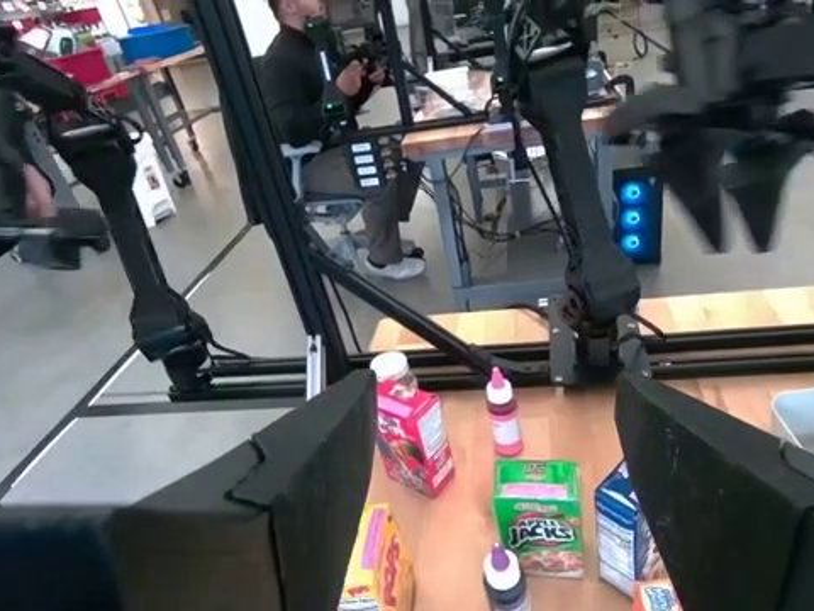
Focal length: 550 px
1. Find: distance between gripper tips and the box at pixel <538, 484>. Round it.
approximately 38 cm
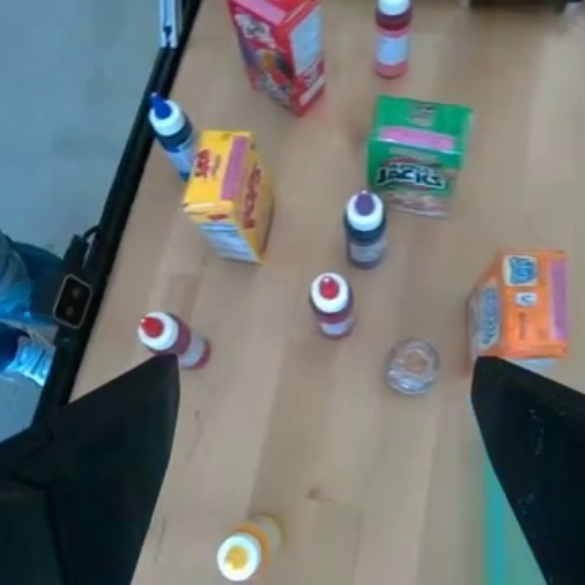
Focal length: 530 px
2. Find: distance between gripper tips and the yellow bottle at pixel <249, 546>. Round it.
approximately 28 cm
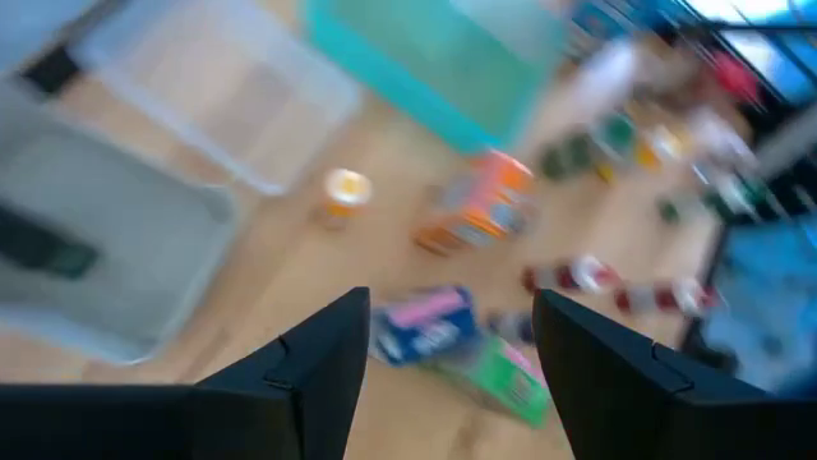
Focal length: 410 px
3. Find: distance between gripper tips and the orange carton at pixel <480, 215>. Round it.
approximately 23 cm
